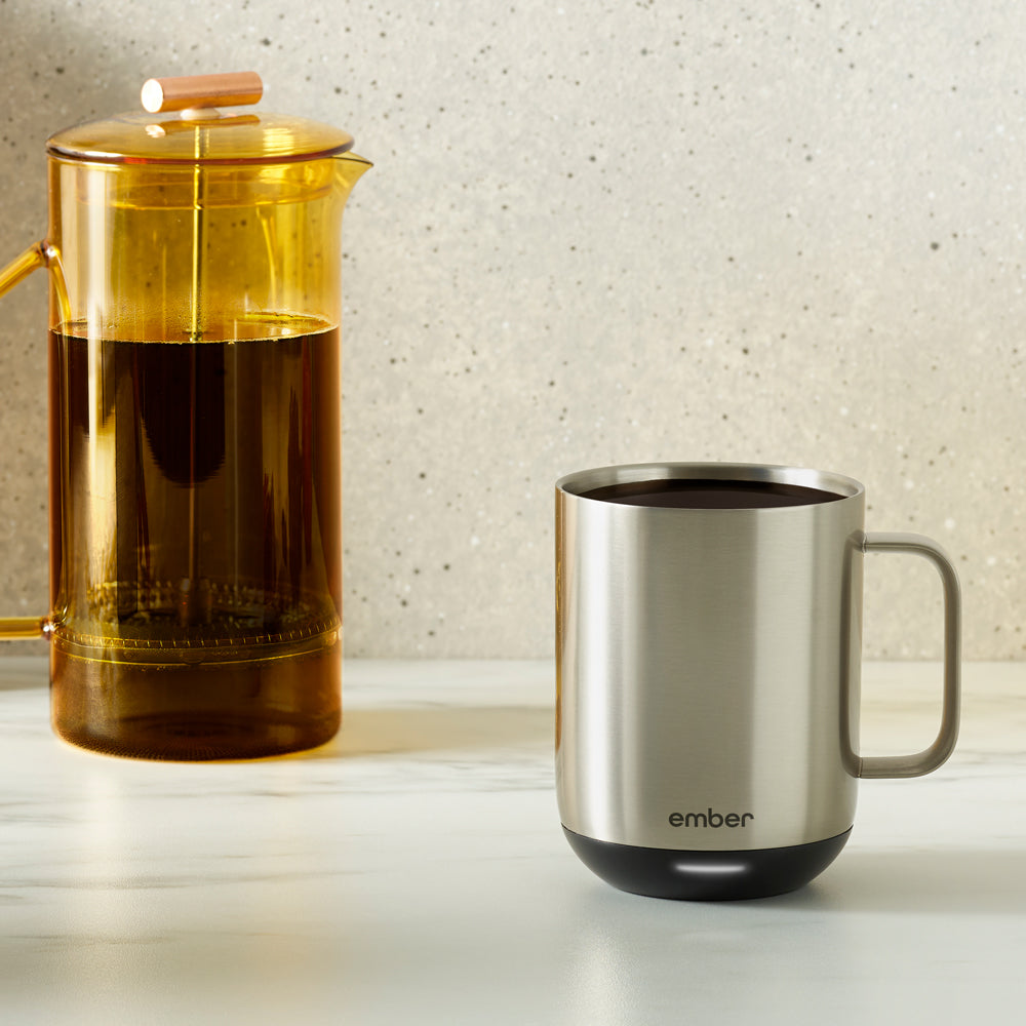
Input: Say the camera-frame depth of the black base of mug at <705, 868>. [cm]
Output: 61.2
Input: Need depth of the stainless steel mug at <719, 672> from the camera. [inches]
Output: 23.4
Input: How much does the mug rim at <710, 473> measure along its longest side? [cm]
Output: 8.1
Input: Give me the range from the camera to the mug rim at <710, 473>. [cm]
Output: 64.7
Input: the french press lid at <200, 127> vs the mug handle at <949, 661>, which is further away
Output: french press lid
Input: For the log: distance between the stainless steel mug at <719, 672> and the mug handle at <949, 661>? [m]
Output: 0.076
